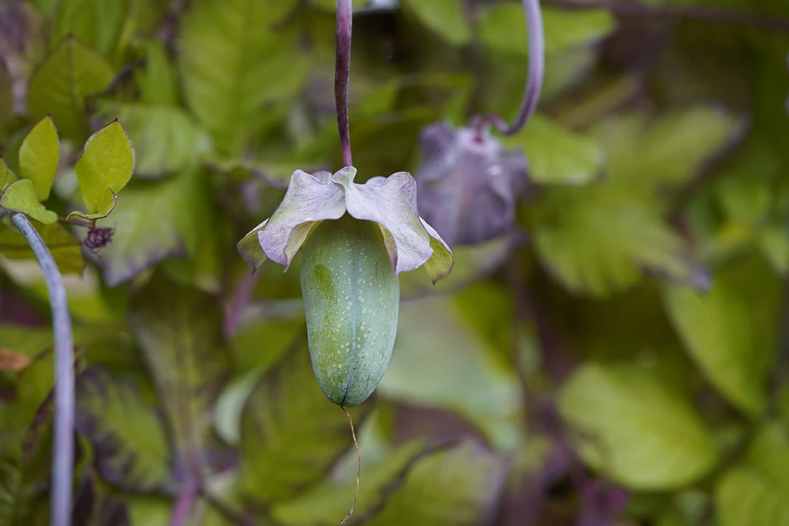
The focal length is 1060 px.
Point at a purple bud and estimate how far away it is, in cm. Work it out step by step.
Pixel: (468, 184)
Endpoints: (442, 122), (490, 237)
Apparent size = sqrt((490 - 442)^2 + (237 - 122)^2) = 125 px
True size: about 4.4 cm
Distance = focal length * true size / apparent size = 1060 * 4.4 / 125 = 37.3 cm
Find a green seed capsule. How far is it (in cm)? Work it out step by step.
Pixel: (349, 308)
Endpoints: (345, 215), (352, 405)
Apparent size = sqrt((352 - 345)^2 + (405 - 215)^2) = 190 px
True size: about 5.0 cm
Distance = focal length * true size / apparent size = 1060 * 5.0 / 190 = 27.9 cm
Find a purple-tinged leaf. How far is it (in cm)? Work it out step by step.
Pixel: (184, 365)
Endpoints: (160, 274), (201, 468)
Apparent size = sqrt((201 - 160)^2 + (468 - 274)^2) = 198 px
True size: about 7.2 cm
Distance = focal length * true size / apparent size = 1060 * 7.2 / 198 = 38.5 cm
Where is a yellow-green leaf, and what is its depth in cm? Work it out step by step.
Pixel: (636, 427)
Endpoints: (566, 383), (707, 472)
Apparent size = sqrt((707 - 566)^2 + (472 - 383)^2) = 167 px
True size: about 7.3 cm
Distance = focal length * true size / apparent size = 1060 * 7.3 / 167 = 46.3 cm
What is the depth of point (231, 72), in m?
0.40
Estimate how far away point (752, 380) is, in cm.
48.0
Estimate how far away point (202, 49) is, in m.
0.39
